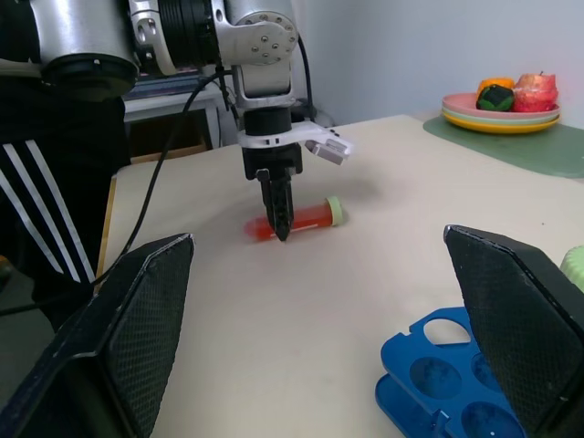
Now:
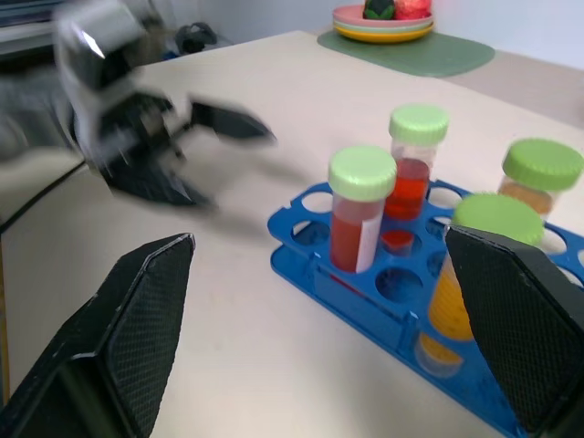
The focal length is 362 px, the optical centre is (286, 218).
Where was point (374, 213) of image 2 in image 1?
hidden
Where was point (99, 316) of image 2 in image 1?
on the gripper
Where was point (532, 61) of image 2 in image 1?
out of view
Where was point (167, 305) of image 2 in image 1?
on the gripper
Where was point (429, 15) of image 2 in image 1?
[555, 107]
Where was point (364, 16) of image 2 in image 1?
[478, 106]
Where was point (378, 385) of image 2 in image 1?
out of view
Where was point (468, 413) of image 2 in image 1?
out of view
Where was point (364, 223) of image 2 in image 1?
hidden
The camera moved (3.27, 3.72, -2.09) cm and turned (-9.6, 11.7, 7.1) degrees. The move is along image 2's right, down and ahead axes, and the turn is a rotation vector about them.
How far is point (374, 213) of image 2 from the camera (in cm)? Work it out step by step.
Match in image 1: hidden, so can't triangulate
Depth ≈ 19.9 cm
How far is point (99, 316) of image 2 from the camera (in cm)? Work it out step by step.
Match in image 1: it moves with the camera, so can't triangulate
Depth ≈ 6.1 cm
